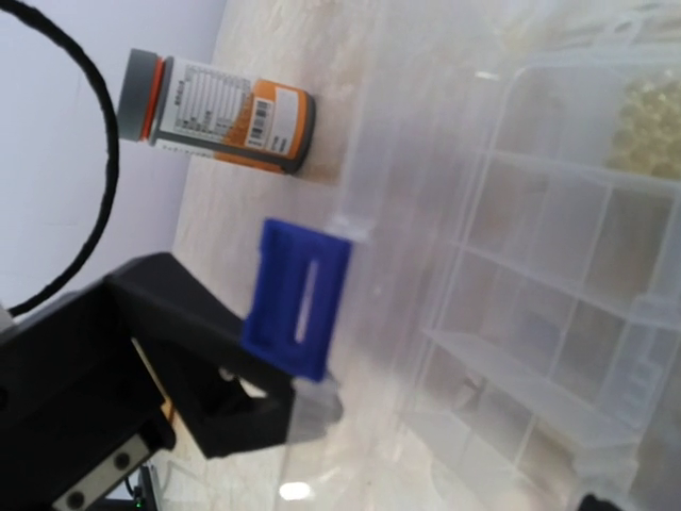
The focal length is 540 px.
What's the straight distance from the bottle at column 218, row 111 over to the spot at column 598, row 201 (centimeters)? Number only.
21.3
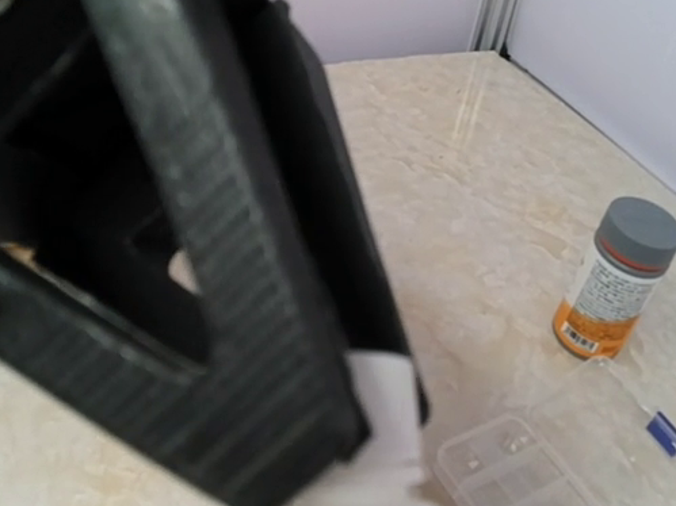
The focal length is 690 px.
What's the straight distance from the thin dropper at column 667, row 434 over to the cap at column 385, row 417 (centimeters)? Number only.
38.0
